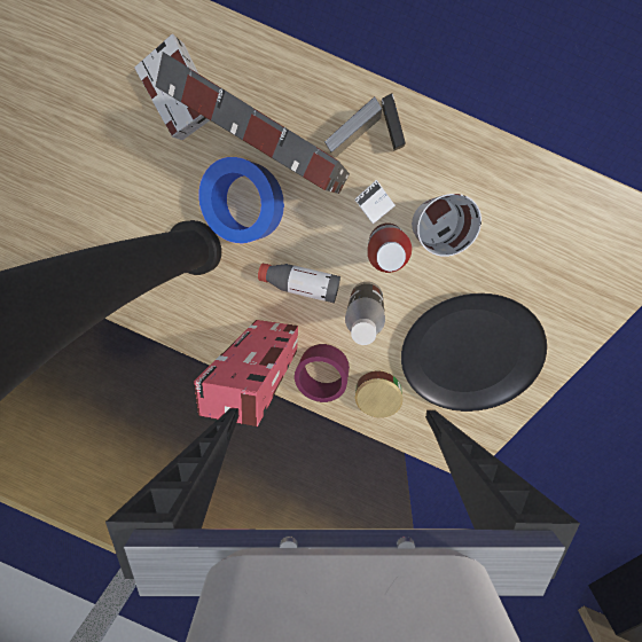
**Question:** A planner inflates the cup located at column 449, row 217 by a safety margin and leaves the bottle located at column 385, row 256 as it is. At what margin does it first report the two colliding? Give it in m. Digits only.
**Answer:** 0.011

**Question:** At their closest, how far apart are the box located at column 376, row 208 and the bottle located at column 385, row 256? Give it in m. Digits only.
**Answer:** 0.011

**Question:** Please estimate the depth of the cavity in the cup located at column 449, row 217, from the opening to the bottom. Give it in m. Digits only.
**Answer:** 0.084

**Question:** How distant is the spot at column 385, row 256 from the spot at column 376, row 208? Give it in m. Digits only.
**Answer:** 0.074

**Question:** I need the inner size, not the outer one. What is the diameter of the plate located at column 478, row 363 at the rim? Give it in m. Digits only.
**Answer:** 0.217

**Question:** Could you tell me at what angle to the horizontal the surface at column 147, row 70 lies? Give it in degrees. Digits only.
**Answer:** 0

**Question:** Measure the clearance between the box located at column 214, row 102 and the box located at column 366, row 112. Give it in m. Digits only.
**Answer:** 0.008

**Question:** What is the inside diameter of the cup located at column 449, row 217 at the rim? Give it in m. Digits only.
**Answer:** 0.067

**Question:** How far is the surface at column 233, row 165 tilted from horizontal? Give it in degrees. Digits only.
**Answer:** 0

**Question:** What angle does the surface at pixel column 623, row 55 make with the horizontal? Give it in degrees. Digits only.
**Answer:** 0

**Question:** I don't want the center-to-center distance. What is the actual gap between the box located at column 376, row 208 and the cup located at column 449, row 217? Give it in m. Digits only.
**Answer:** 0.032

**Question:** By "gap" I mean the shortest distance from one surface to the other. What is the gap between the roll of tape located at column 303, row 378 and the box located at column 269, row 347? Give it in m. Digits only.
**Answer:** 0.013

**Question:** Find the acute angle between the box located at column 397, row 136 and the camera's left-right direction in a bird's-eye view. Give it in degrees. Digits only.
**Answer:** 68

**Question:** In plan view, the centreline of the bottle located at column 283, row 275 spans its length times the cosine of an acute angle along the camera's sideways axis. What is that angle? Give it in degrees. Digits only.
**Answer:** 11

